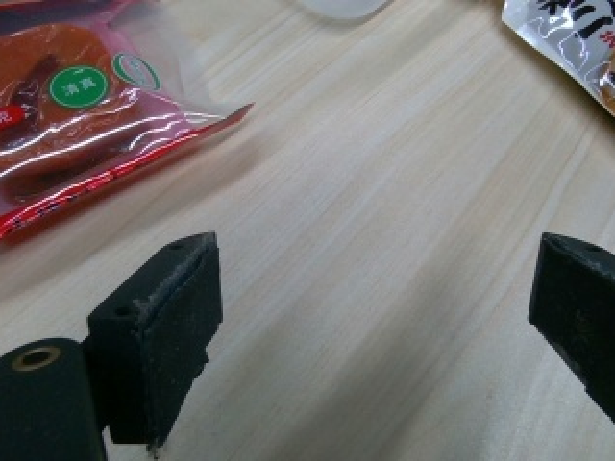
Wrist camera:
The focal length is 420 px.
The camera sees the red snack packet at 37,125 at a depth of 0.145 m.
The distance of the point at 310,289 from the red snack packet at 37,125 is about 0.106 m.
As far as I can tell, the point at 168,331 is 0.073 m from the camera.
The straight-line distance between the point at 131,198 and the point at 381,52 is 0.122 m.
